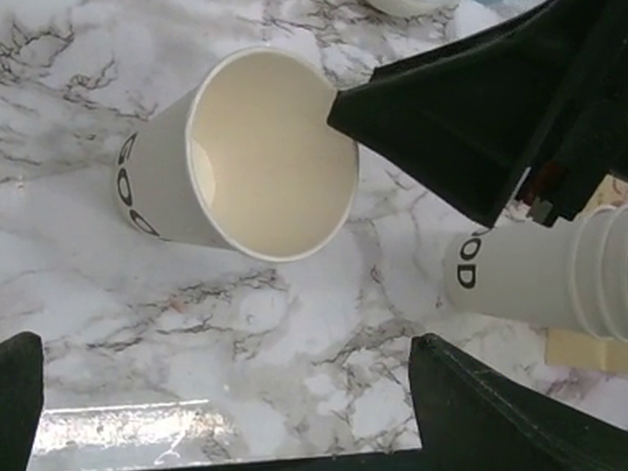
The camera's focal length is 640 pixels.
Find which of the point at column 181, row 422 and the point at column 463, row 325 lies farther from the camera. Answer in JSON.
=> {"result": "point at column 463, row 325"}
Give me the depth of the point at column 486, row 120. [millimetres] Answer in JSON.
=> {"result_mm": 237}
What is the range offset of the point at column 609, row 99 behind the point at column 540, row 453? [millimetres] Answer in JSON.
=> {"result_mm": 129}
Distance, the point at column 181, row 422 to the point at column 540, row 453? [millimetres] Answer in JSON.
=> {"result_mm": 299}
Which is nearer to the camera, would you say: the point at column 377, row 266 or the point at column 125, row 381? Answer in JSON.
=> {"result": "point at column 125, row 381"}
